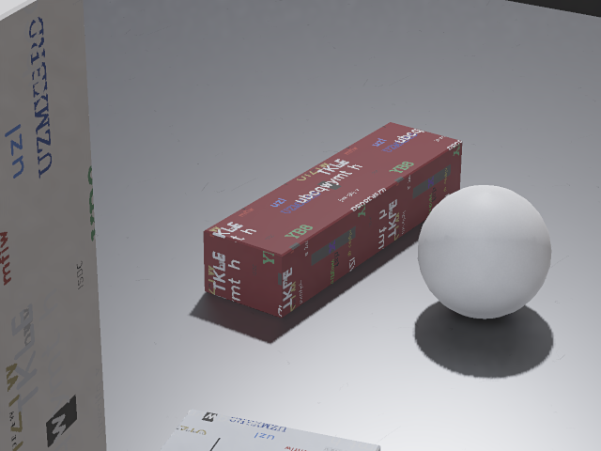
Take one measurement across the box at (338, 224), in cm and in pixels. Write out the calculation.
Physical size ≈ 6.1 cm
Opposite edges: (307, 171), (361, 264)
Size in pixels = √((361 − 307)² + (264 − 171)²) = 108 px
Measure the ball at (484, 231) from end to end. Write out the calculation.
Physical size ≈ 6.5 cm
Opposite edges: (484, 185), (484, 318)
Size in pixels = 318 − 185 = 133 px
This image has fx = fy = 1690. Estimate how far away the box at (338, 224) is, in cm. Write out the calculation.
Depth = focal length × physical size ÷ size in pixels = 1690 × 6.1 ÷ 108 = 95.5 cm
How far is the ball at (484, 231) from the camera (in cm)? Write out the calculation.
Depth = focal length × physical size ÷ size in pixels = 1690 × 6.5 ÷ 133 = 82.6 cm
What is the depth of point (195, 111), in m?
1.099
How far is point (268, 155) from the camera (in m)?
1.035
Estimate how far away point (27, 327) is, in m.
0.455
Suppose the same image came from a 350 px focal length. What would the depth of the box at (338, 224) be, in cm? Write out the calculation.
Depth = focal length × physical size ÷ size in pixels = 350 × 6.1 ÷ 108 = 19.8 cm
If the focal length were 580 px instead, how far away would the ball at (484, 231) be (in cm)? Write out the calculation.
Depth = focal length × physical size ÷ size in pixels = 580 × 6.5 ÷ 133 = 28.3 cm
